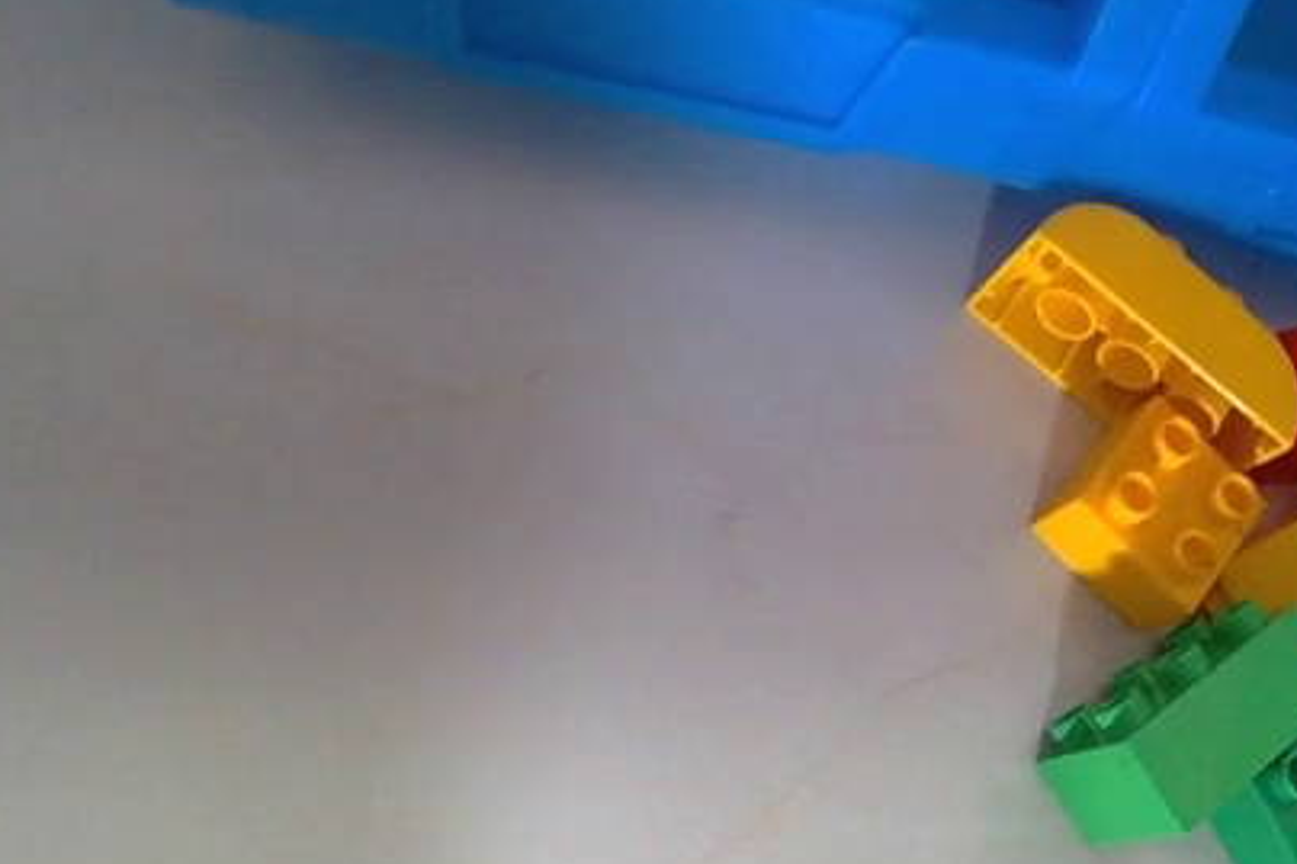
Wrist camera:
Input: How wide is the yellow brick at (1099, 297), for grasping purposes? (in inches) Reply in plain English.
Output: The yellow brick at (1099, 297) has a width of 1.4 inches.
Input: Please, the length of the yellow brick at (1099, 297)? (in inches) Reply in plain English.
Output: Physically, the yellow brick at (1099, 297) is about 2.5 inches in length.
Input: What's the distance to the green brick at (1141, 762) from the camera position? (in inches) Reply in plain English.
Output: Along the camera's viewing axis, the green brick at (1141, 762) is 8.3 inches out.
